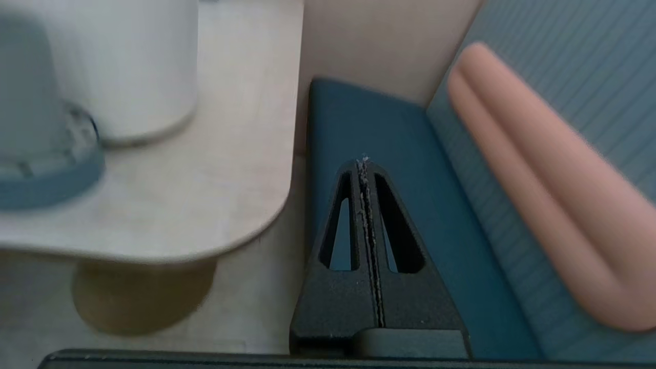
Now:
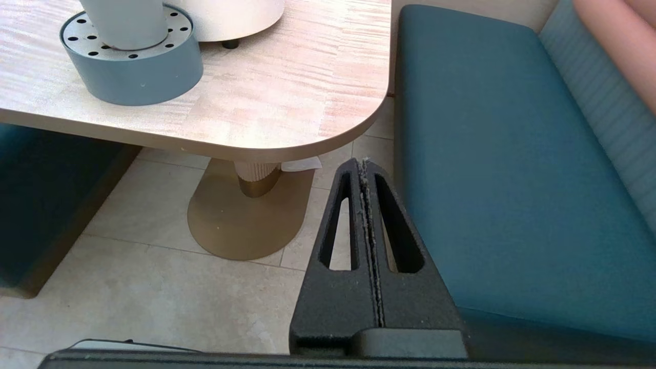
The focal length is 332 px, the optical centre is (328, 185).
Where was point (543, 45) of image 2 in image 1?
[429, 121]
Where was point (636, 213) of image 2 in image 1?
[501, 269]
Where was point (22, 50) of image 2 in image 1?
out of view
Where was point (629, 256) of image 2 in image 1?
[497, 308]
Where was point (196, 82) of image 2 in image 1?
[96, 184]
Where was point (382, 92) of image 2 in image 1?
[285, 191]
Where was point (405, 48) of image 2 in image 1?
[315, 117]
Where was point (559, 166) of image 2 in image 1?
[444, 230]
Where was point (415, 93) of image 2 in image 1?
[323, 161]
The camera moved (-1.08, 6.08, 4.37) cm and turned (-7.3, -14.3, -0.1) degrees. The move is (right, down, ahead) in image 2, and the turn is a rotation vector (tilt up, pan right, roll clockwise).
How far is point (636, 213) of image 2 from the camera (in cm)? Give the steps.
Same point in image 1: (501, 269)
Lens distortion: too large to triangulate
Estimated depth ~ 73.5 cm
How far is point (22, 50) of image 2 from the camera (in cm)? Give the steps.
Same point in image 1: out of view, so can't triangulate
Estimated depth ~ 36.6 cm
